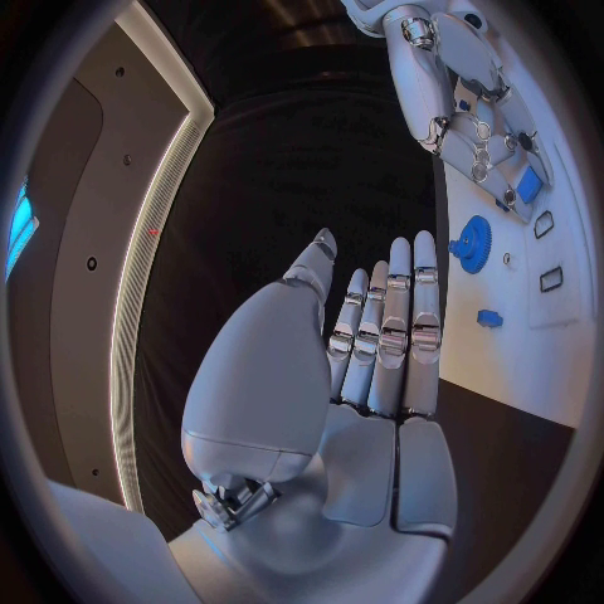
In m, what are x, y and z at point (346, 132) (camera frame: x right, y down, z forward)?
(0.207, -0.668, 0.675)

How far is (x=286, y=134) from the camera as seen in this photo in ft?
2.561

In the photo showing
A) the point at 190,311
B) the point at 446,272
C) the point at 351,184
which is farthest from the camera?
the point at 190,311

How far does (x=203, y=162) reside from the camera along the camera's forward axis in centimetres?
102.0

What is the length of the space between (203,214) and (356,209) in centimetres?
89.6

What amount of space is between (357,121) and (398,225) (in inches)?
20.49

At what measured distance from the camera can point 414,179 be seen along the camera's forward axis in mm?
564

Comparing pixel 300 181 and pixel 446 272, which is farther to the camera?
pixel 300 181

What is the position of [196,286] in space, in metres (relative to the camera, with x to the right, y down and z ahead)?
(-0.597, -0.070, 0.841)

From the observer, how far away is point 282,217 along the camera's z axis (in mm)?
717

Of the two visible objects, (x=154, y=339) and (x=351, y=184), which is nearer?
(x=351, y=184)

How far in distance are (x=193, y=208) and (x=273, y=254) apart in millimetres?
770

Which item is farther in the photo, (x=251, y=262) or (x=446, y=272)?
(x=251, y=262)

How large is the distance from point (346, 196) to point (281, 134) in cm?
54.0

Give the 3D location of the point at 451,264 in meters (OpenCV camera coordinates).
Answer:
(0.234, -0.048, 0.212)

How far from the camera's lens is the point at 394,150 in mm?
600

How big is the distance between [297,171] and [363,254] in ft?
1.477

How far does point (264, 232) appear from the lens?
2.412 feet

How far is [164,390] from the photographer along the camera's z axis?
85.5 centimetres

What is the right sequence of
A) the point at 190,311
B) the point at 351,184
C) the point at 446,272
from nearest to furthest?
the point at 446,272
the point at 351,184
the point at 190,311

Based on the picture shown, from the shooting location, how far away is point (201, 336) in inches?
30.97

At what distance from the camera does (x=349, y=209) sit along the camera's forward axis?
24.95 inches

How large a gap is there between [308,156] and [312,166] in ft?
0.208
